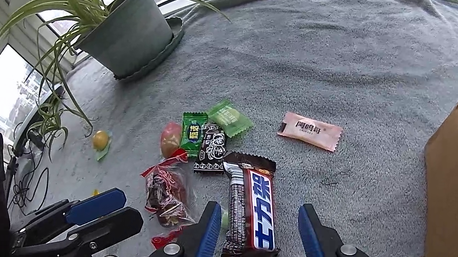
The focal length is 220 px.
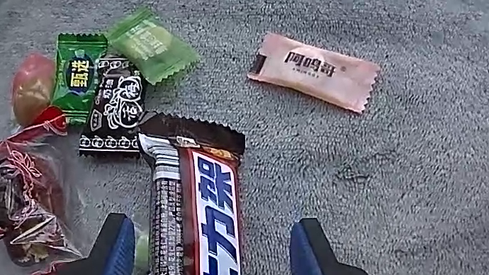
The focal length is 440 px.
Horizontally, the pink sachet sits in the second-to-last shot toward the right.
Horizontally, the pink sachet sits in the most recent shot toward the right.
